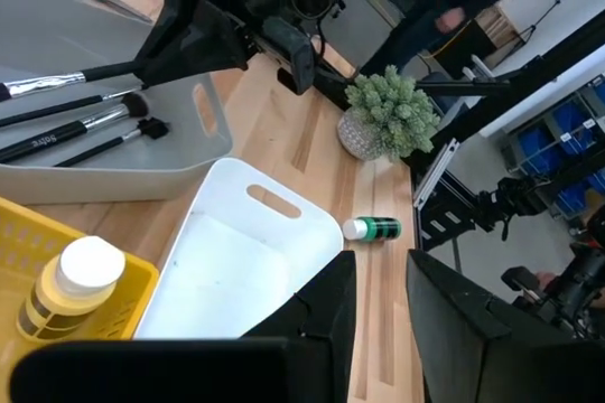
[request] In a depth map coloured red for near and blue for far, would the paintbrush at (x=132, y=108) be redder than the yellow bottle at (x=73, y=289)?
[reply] no
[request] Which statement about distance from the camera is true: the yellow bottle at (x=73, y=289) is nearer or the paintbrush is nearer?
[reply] the yellow bottle is nearer
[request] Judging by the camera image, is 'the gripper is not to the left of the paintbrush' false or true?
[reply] true
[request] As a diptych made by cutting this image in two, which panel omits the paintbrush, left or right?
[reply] right
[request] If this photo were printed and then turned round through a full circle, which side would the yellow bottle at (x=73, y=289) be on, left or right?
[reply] left
